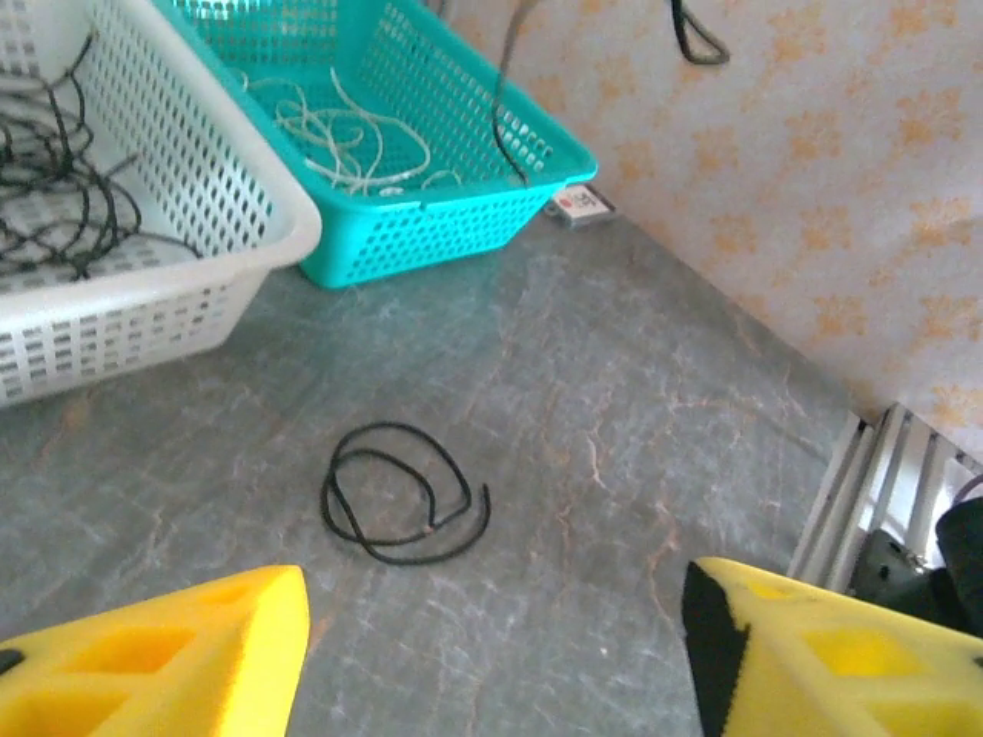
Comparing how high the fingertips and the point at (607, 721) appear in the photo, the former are higher.
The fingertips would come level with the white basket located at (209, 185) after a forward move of 0.303 metres.
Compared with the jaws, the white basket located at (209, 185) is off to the left.
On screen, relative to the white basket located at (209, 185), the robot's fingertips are lower.
